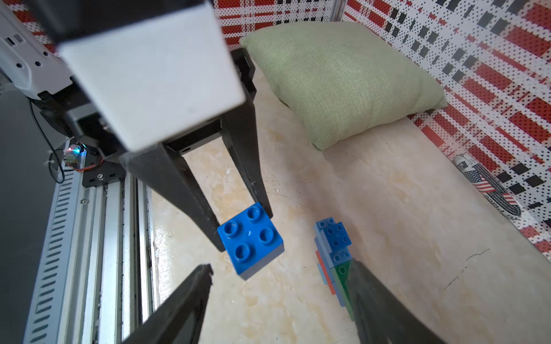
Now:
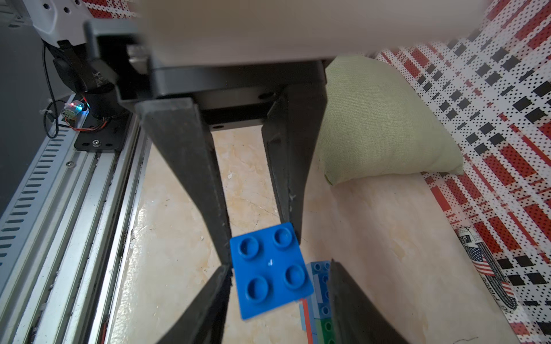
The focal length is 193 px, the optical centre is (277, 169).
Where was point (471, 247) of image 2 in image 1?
[469, 171]
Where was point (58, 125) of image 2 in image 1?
[64, 171]
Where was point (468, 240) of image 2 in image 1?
[465, 165]
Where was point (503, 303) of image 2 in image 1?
[508, 212]
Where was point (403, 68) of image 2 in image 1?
[368, 21]
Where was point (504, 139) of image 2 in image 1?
[476, 60]
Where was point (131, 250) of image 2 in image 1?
[157, 259]
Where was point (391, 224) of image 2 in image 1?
[388, 172]
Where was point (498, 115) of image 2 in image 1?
[466, 38]
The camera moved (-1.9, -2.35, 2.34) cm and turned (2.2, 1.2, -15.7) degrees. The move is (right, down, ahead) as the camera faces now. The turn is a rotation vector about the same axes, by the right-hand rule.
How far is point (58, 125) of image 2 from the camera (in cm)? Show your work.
Same point in image 1: (64, 171)
Lens distortion: small
Without the rotation = (64, 171) rotated by (-2.2, -1.2, 15.7) degrees = (63, 119)
Disparity in y = 119 - 125 = -6 px, too small to triangulate
Estimated depth ≈ 37.0 cm
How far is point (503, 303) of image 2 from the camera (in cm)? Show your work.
Same point in image 1: (508, 212)
Lens distortion: small, but non-square pixels can throw off triangulation
Estimated depth ≈ 39.4 cm
